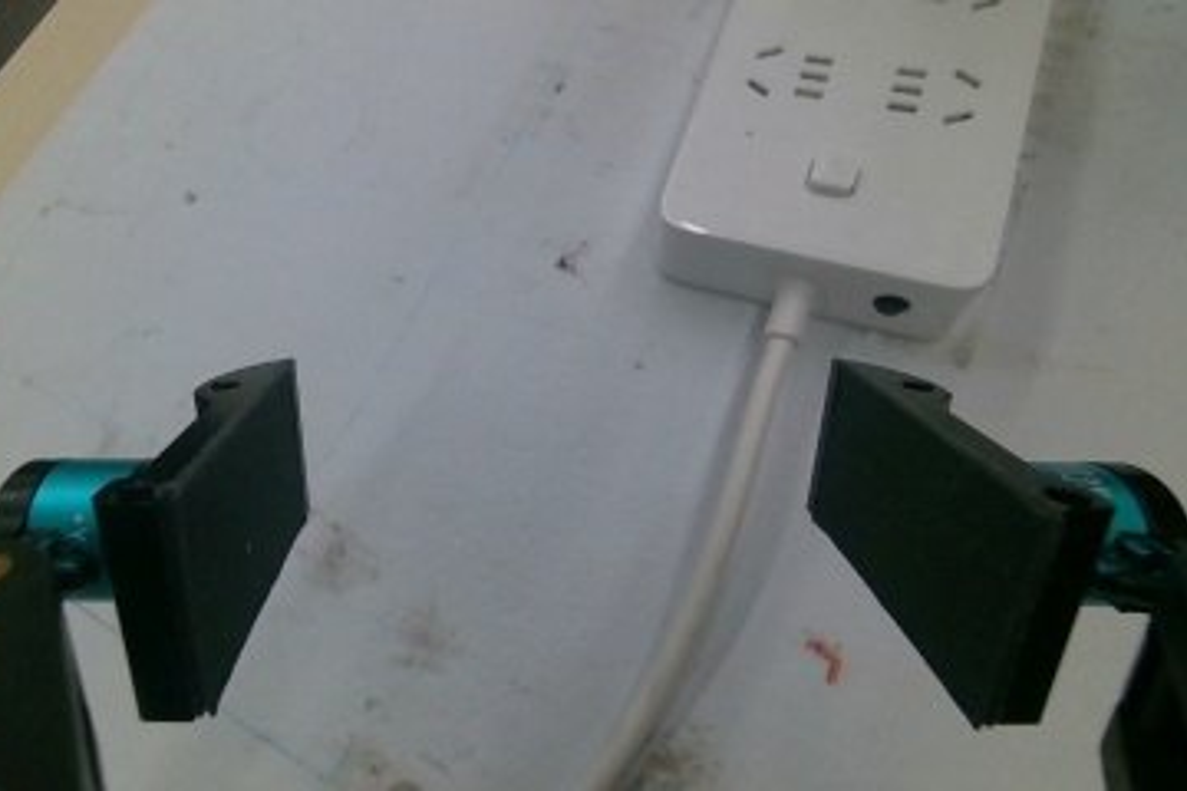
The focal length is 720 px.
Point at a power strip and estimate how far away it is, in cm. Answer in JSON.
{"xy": [842, 186], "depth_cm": 19.1}
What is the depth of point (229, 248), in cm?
26.8
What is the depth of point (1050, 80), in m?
0.224
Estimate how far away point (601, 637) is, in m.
0.192
